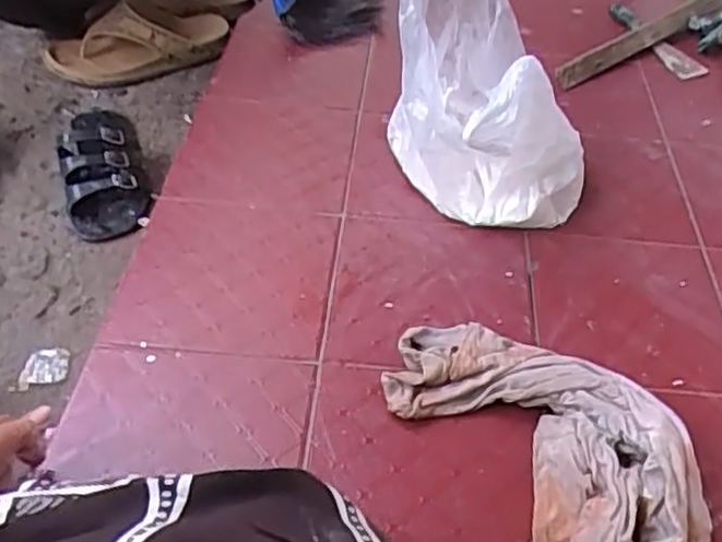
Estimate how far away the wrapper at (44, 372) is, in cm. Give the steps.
Edges: (20, 373), (70, 362)
Actual size ≈ 4.7 cm
Size in pixels = sqrt((70 - 20)^2 + (373 - 362)^2) = 51 px
Focal length ≈ 760 px
Distance = focal length * actual size / size in pixels = 760 * 4.7 / 51 = 70.0 cm
